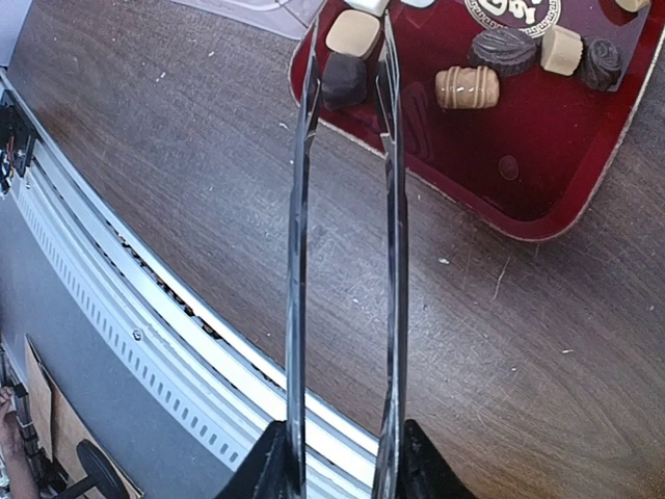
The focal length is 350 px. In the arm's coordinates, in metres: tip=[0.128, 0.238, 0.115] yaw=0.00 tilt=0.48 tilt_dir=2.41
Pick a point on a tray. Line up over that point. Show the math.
Tray: at (525, 161)
Where the gripper would land: (410, 324)
Error right in the image: about 0.061 m
Error up in the image: about 0.089 m
Image right, in the arm's axes = (cos(yaw), sin(yaw)) = (cos(0.00), sin(0.00)) = (1.000, 0.000)
Image up, in the arm's axes = (-sin(yaw), cos(yaw)) = (0.000, 1.000)
Move = error right * image right + error up * image up = 0.061 * (1.000, 0.000) + 0.089 * (0.000, 1.000) = (0.061, 0.089) m
Target = tip + move = (0.128, 0.238) + (0.061, 0.089) = (0.189, 0.327) m
Length of the move = sqrt(0.061^2 + 0.089^2) = 0.108 m
Lined up already (within 0.02 m)? 0.108 >= 0.02, so no
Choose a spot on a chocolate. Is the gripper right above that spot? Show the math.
Chocolate: at (502, 49)
Where the gripper would land: (410, 324)
Error right in the image: about 0.052 m
Error up in the image: about 0.143 m
Image right, in the arm's axes = (cos(yaw), sin(yaw)) = (cos(0.00), sin(0.00)) = (1.000, 0.000)
Image up, in the arm's axes = (-sin(yaw), cos(yaw)) = (0.000, 1.000)
Move = error right * image right + error up * image up = 0.052 * (1.000, 0.000) + 0.143 * (0.000, 1.000) = (0.052, 0.143) m
Target = tip + move = (0.128, 0.238) + (0.052, 0.143) = (0.180, 0.381) m
Length of the move = sqrt(0.052^2 + 0.143^2) = 0.152 m
Lined up (within 0.02 m)? 0.152 >= 0.02, so no
